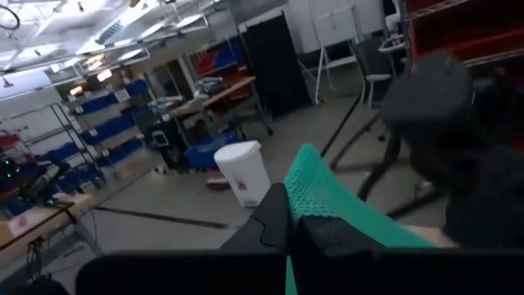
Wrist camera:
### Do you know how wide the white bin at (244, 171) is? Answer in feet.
roughly 1.3 feet

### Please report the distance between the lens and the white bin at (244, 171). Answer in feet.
roughly 8.0 feet

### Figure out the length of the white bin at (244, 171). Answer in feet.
roughly 2.1 feet

